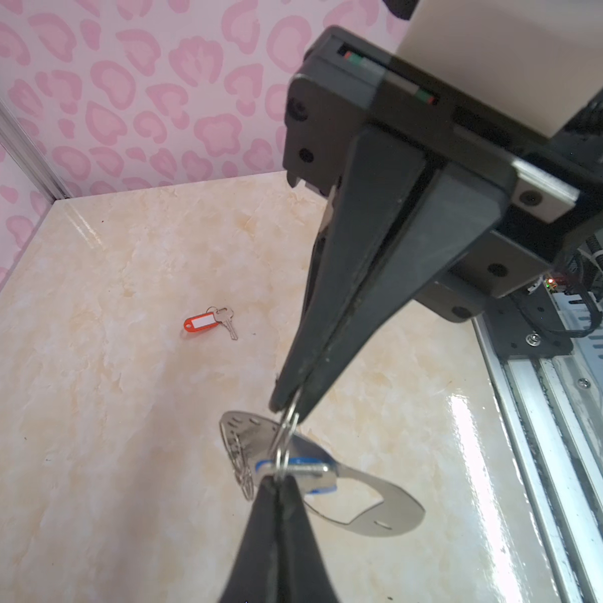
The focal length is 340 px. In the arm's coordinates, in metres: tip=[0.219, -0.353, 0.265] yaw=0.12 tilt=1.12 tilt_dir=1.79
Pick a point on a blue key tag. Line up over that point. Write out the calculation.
Blue key tag: pixel (310, 470)
Going straight down, the gripper lands at: (327, 548)
Error right in the picture: about 0.011 m, ignoring height (the point only appears left of the landing spot because of the viewpoint)
Error up in the picture: about 0.007 m
Picture right, in the arm's axes = (cos(yaw), sin(yaw)) = (cos(0.12), sin(0.12)) = (0.993, 0.120)
Picture up, in the arm's axes = (-sin(yaw), cos(yaw)) = (-0.120, 0.993)
Move = error right * picture right + error up * picture up = 0.011 * (0.993, 0.120) + 0.007 * (-0.120, 0.993) = (0.010, 0.008) m
New position = tip + move = (0.219, -0.353) + (0.010, 0.008) = (0.229, -0.345) m
Distance to move = sqrt(0.010^2 + 0.008^2) = 0.013 m
Already lined up (within 0.02 m)? 0.013 < 0.02, so yes
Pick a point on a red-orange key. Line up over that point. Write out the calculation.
Red-orange key: pixel (206, 323)
Going straight down, the gripper lands at: (327, 548)
Error right in the picture: about -0.134 m
Error up in the picture: about 0.231 m
Picture right, in the arm's axes = (cos(yaw), sin(yaw)) = (cos(0.12), sin(0.12)) = (0.993, 0.120)
Picture up, in the arm's axes = (-sin(yaw), cos(yaw)) = (-0.120, 0.993)
Move = error right * picture right + error up * picture up = -0.134 * (0.993, 0.120) + 0.231 * (-0.120, 0.993) = (-0.161, 0.213) m
New position = tip + move = (0.219, -0.353) + (-0.161, 0.213) = (0.058, -0.140) m
Distance to move = sqrt((-0.161)^2 + 0.213^2) = 0.267 m
Already lined up (within 0.02 m)? 0.267 >= 0.02, so no
